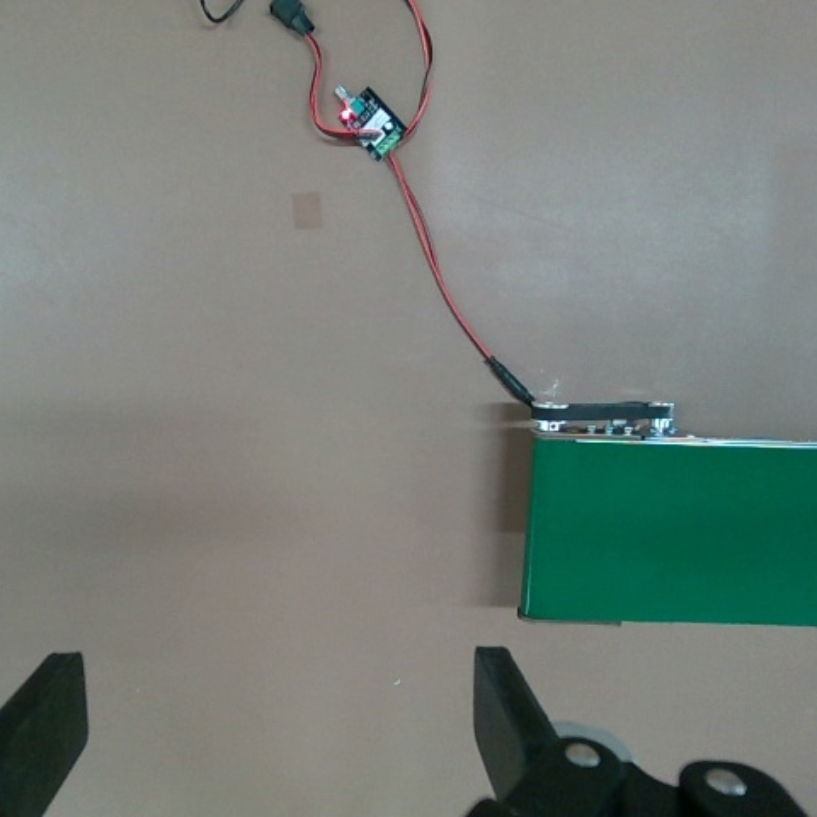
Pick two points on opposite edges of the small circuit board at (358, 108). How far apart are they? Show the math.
Real size: about 6.7 cm
Endpoints: (338, 87), (394, 146)
Size in the image = sqrt((394 - 338)^2 + (146 - 87)^2) = 81 px
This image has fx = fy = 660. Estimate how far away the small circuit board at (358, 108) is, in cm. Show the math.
Distance from the camera = focal length * real size / size in the image = 660 * 6.7 / 81 = 54.6 cm
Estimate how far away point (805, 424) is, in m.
0.569
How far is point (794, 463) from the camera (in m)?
0.506
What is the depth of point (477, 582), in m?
0.603
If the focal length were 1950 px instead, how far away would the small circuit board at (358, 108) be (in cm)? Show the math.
Distance from the camera = focal length * real size / size in the image = 1950 * 6.7 / 81 = 161.3 cm
